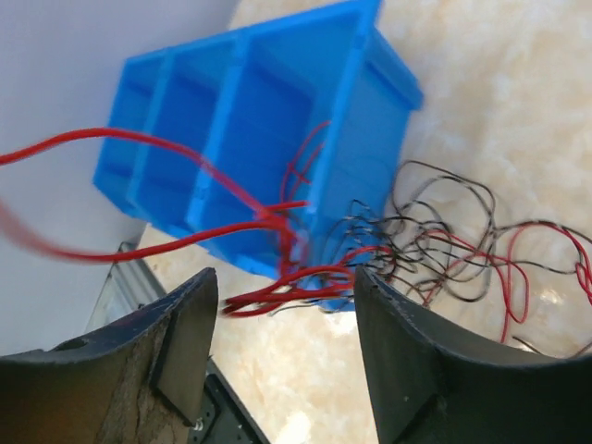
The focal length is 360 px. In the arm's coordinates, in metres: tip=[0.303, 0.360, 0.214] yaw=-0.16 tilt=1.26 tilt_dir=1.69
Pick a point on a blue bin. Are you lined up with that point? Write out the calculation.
Blue bin: at (241, 94)
Going straight down, the gripper lands at: (447, 302)
Error right in the image: about -0.141 m
Error up in the image: about 0.202 m
Image right, in the arm's axes = (cos(yaw), sin(yaw)) = (cos(-0.16), sin(-0.16)) = (0.987, -0.159)
Image up, in the arm's axes = (-sin(yaw), cos(yaw)) = (0.159, 0.987)
Move = error right * image right + error up * image up = -0.141 * (0.987, -0.159) + 0.202 * (0.159, 0.987) = (-0.107, 0.222) m
Target = tip + move = (0.303, 0.360) + (-0.107, 0.222) = (0.196, 0.582) m
Length of the move = sqrt((-0.107)^2 + 0.222^2) = 0.246 m
Lined up (within 0.02 m)? 0.246 >= 0.02, so no
